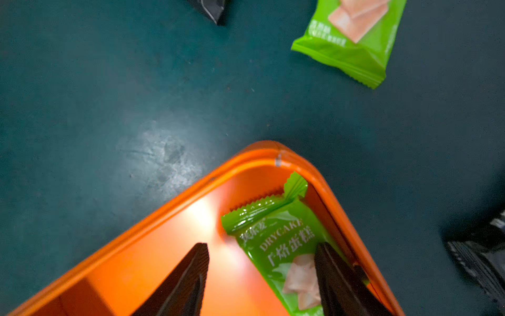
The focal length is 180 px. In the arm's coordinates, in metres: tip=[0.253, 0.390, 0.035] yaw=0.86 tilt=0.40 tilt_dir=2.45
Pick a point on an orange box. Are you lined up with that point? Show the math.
Orange box: pixel (131, 254)
Going straight down, the gripper lands at: (254, 257)
Offset right in the image ≈ -0.082 m
Offset up in the image ≈ -0.012 m
Image right, in the arm's axes = (cos(yaw), sin(yaw)) = (cos(0.86), sin(0.86)) = (0.652, 0.758)
Image up, in the arm's axes = (-sin(yaw), cos(yaw)) = (-0.758, 0.652)
Move = offset right × image right + offset up × image up = -0.082 × (0.652, 0.758) + (-0.012) × (-0.758, 0.652) = (-0.044, -0.070) m
Goal = tip + move = (0.253, 0.390) + (-0.044, -0.070) = (0.209, 0.320) m
Length of the move = √((-0.044)² + (-0.070)²) = 0.083 m
Lined up (within 0.02 m)? 0.083 ≥ 0.02, so no
